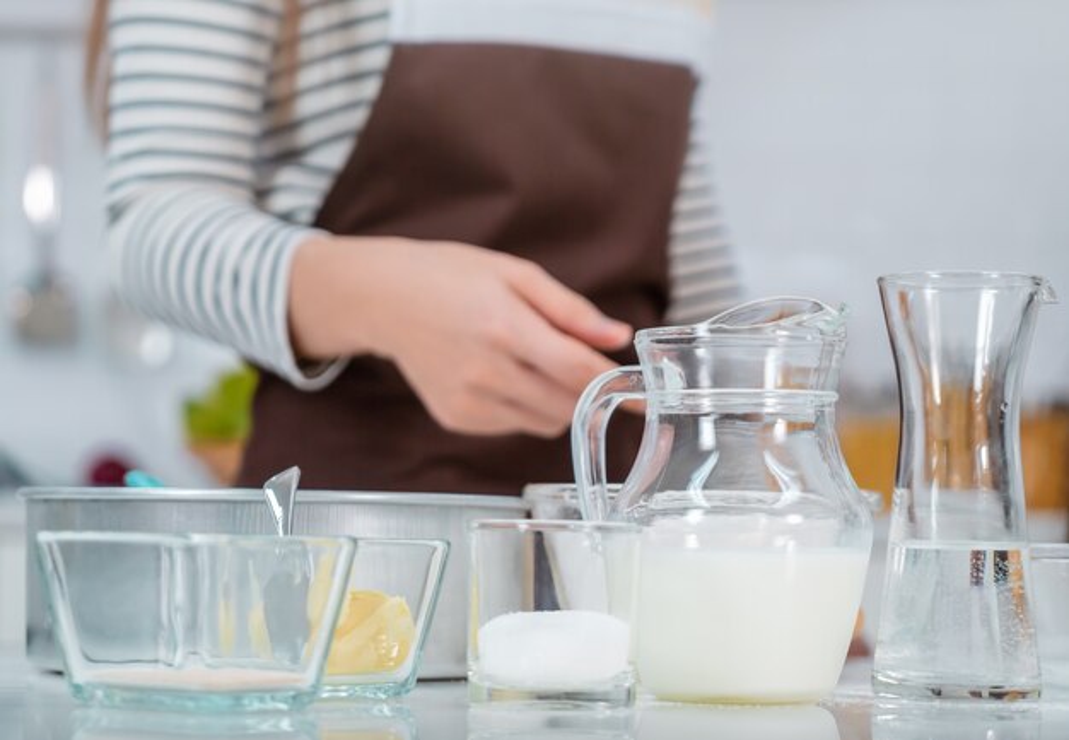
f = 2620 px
How far off is the glass bowl at (195, 617) from whoever took this picture? A rough figure will do. Approximately 1060 mm.
What's the camera depth reading for the metal spoon at (286, 575)? A rough figure will do. Approximately 1065 mm.
Going by depth from the camera, is the yellow butter in dish at (371, 634) the nearer one relative to the brown apron at (499, 193)? Reply YES or NO. YES.
Please report the distance between the lens and the glass tumbler at (552, 612). A rough figure will do. Approximately 1126 mm.
So how far away from us is the tall glass carafe at (958, 487) in this picture? A rough figure will do. Approximately 1229 mm.
